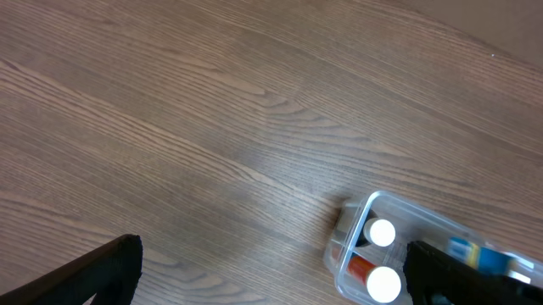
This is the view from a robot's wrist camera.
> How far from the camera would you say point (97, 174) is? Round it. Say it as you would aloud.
Fifteen inches.
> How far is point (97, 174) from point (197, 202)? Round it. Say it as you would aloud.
Six inches.
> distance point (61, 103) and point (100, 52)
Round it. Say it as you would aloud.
Four inches.
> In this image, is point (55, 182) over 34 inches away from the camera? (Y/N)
N.
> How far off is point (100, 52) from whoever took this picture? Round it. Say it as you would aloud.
Sixteen inches.
